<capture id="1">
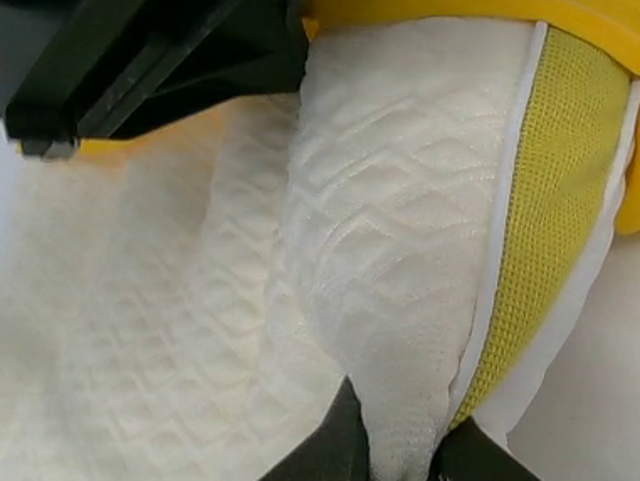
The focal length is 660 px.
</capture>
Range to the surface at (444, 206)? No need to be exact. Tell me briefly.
Looks like 14 centimetres.
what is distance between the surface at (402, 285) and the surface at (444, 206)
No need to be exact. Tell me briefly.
2 centimetres
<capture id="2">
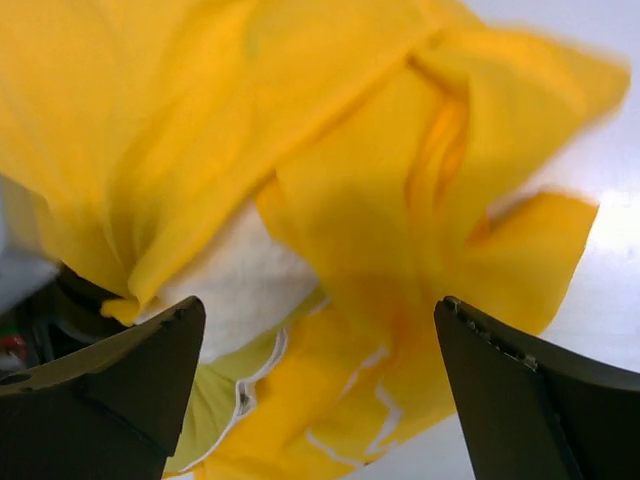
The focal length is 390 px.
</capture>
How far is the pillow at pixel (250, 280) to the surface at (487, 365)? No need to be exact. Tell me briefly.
Close to 15 centimetres.
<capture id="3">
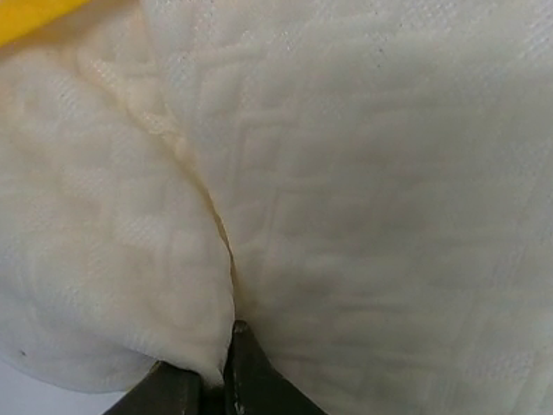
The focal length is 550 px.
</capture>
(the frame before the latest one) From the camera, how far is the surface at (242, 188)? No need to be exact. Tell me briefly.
Approximately 21 centimetres.
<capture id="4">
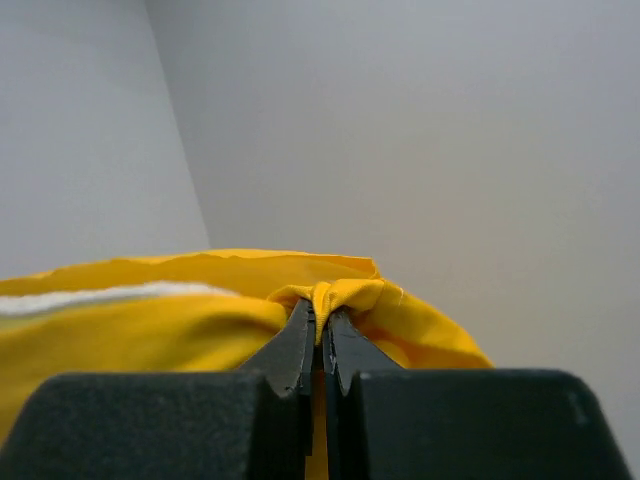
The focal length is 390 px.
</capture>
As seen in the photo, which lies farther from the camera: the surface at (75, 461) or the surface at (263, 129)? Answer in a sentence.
That would be the surface at (263, 129).
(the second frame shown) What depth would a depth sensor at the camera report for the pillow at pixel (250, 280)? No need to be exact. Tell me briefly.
Depth: 22 centimetres.
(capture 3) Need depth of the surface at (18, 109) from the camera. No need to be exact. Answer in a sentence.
The surface at (18, 109) sits about 13 centimetres away.
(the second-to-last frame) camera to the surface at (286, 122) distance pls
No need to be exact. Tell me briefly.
Maybe 14 centimetres.
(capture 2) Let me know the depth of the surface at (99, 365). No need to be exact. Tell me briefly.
8 centimetres.
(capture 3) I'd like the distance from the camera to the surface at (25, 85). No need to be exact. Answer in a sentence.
I'd say 14 centimetres.
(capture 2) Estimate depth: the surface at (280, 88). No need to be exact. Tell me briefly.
Somewhere near 22 centimetres.
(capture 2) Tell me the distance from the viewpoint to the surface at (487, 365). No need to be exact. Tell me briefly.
About 10 centimetres.
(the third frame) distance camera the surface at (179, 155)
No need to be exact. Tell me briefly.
Somewhere near 14 centimetres.
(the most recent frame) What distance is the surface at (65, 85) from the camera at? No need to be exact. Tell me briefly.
Somewhere near 62 centimetres.
